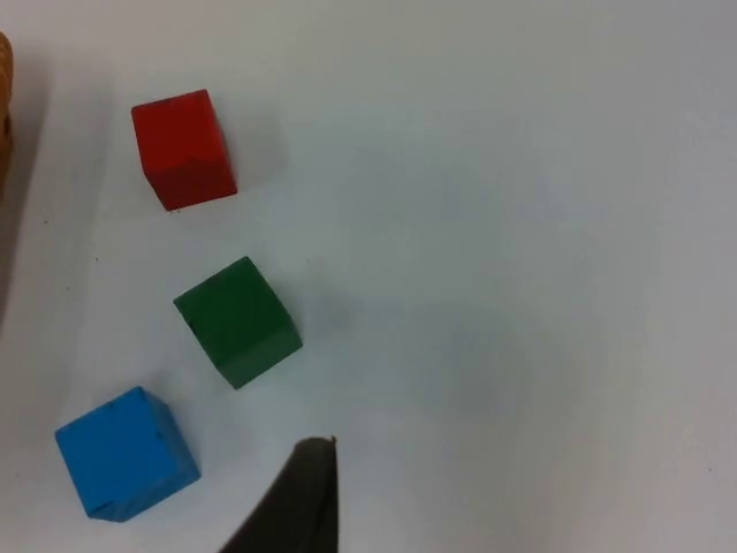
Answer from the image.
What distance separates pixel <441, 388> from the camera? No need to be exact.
About 0.42 m.

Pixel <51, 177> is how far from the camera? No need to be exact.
About 0.48 m.

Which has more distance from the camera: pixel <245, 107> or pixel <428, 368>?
Pixel <245, 107>.

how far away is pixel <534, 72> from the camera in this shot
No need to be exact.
About 0.51 m.

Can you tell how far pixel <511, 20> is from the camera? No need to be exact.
About 0.53 m.

